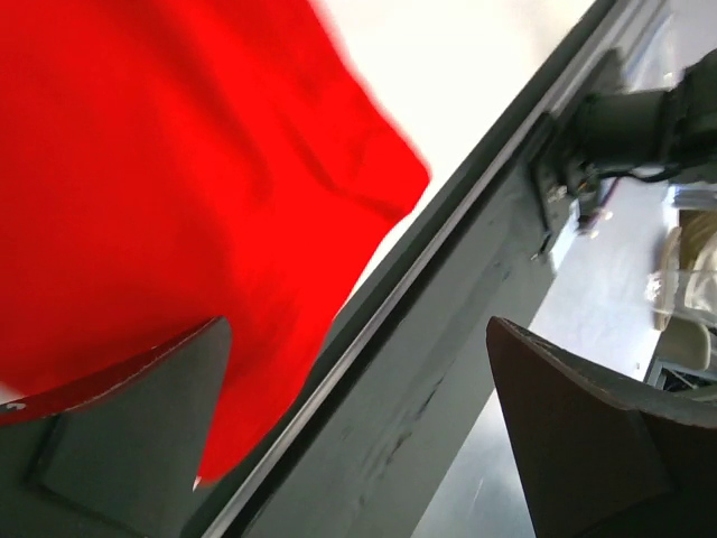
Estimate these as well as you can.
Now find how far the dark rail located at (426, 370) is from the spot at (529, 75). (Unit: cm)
about 22.8 cm
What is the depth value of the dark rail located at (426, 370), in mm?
about 277 mm
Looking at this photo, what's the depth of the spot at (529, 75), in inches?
about 12.5 in
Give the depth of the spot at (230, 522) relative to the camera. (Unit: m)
about 0.197 m
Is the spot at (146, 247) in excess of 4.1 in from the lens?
yes
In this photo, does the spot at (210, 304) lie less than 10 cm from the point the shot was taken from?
no
